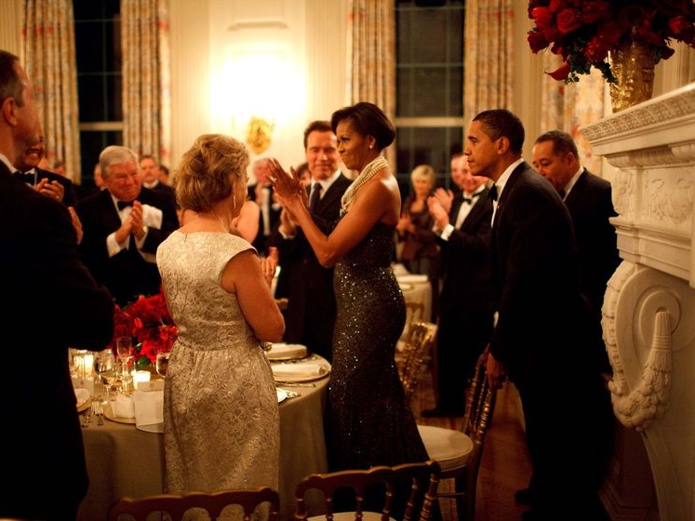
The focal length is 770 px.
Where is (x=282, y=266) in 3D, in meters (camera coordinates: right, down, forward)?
(-0.43, 0.04, 5.02)

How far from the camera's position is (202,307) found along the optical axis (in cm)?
227

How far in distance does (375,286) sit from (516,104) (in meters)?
6.20

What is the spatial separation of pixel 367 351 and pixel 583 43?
137cm

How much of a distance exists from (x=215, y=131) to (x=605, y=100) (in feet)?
16.6

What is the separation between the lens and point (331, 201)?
13.5 ft

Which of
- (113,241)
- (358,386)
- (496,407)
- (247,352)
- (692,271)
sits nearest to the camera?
(692,271)

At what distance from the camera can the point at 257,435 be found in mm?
2327

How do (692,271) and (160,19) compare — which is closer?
(692,271)

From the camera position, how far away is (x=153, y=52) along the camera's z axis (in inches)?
363

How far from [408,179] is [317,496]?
713 cm

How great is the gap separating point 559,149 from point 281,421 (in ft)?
7.52

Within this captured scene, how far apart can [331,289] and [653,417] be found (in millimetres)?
1977

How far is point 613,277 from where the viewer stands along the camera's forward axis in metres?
2.61

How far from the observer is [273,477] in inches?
92.7

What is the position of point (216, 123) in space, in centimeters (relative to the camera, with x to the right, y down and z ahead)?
(-158, -165, 921)

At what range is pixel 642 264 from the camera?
252 cm

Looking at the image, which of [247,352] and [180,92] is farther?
[180,92]

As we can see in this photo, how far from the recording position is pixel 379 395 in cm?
303

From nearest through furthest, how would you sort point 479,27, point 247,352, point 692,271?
point 692,271
point 247,352
point 479,27

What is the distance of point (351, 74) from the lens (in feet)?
29.0

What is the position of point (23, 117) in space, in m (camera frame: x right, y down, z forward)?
(-0.74, -0.33, 1.75)

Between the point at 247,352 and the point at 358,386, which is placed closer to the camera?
the point at 247,352
